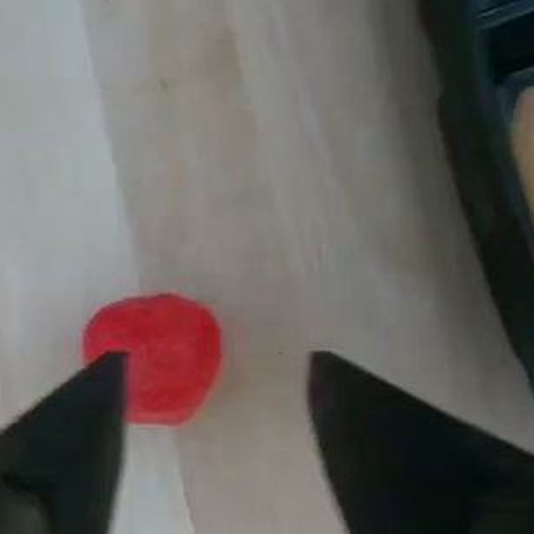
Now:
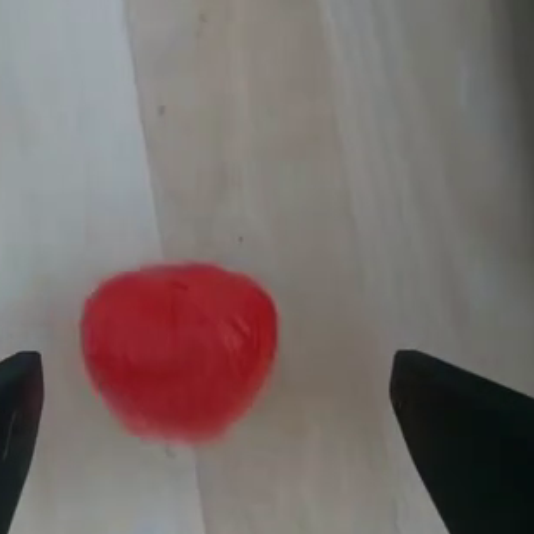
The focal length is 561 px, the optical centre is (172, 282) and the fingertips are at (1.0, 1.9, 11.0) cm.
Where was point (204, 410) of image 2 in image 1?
[175, 402]
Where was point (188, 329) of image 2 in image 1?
[158, 344]
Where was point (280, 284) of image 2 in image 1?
[228, 297]
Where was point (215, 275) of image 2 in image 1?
[174, 302]
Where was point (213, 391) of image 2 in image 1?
[176, 385]
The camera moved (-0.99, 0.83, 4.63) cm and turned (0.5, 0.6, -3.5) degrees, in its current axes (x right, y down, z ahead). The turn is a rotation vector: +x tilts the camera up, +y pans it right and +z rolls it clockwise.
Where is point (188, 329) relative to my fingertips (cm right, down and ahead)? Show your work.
In image 1: (158, 344)
Lens distortion: small
With the camera's turn undone = (158, 344) rotated by (-0.5, -0.6, 3.5) degrees = (148, 348)
Shift in x = 148 - 188 = -40 px
Pixels from centre = 148 - 172 = -24 px
Depth = (focal length * move right - pixels from centre * move ahead) / shift = (561 * (-0.99) - (-24) * 4.63) / (-40) = (-555.39 - (-111.12)) / (-40) = -444.27 / (-40) = 11.1 cm
Right of the camera = (x - centre x) * depth / focal length = (188 - 172) * 11.1 / 561 = 0.3 cm
Down from the camera = (y - centre y) * depth / focal length = (329 - 282) * 11.1 / 561 = 0.9 cm
Offset = (right, down, depth) - fingertips = (0.3, 0.9, 11.1) - (1.0, 1.9, 11.0) = (-0.7, -1.0, 0.1) cm
Between the fingers? yes
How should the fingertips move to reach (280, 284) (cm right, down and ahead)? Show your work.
In image 1: (228, 297)
Lens distortion: small
With the camera's turn undone = (228, 297) rotated by (-0.5, -0.6, 3.5) degrees = (221, 305)
Shift in x = 221 - 280 = -59 px
Pixels from centre = 221 - 172 = 49 px
Depth = (focal length * move right - pixels from centre * move ahead) / shift = (561 * (-0.99) - 49 * 4.63) / (-59) = (-555.39 - 226.87) / (-59) = -782.26 / (-59) = 13.3 cm
Right of the camera = (x - centre x) * depth / focal length = (280 - 172) * 13.3 / 561 = 2.6 cm
Down from the camera = (y - centre y) * depth / focal length = (284 - 282) * 13.3 / 561 = 0.0 cm
Offset = (right, down, depth) - fingertips = (2.6, 0.0, 13.3) - (1.0, 1.9, 11.0) = (1.6, -1.9, 2.3) cm
Between the fingers? no
